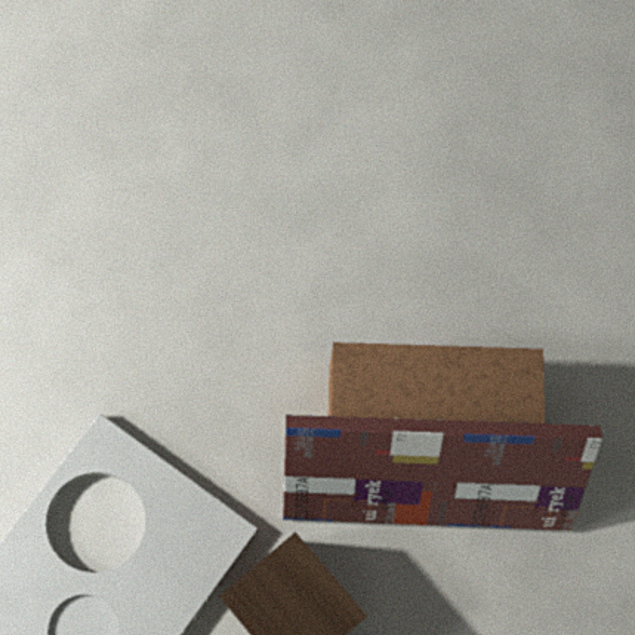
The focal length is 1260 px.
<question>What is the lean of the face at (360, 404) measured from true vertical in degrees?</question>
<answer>90 deg</answer>
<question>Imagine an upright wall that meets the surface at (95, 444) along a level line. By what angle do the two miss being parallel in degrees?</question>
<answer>90 deg</answer>
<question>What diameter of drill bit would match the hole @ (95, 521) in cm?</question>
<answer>4.8 cm</answer>
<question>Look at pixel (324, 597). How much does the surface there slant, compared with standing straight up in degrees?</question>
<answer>90 deg</answer>
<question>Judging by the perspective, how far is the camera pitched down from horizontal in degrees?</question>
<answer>73 deg</answer>
